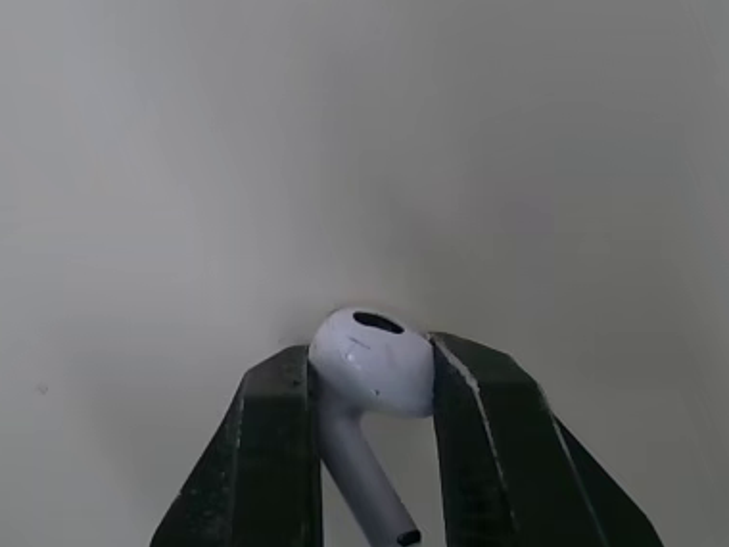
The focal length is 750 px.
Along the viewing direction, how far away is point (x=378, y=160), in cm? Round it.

10 cm.

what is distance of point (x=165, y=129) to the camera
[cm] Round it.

10 cm.

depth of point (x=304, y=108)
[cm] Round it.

10 cm.

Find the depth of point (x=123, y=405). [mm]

107 mm.

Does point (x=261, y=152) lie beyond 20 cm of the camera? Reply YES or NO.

NO.

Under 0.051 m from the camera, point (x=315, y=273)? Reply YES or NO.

NO.

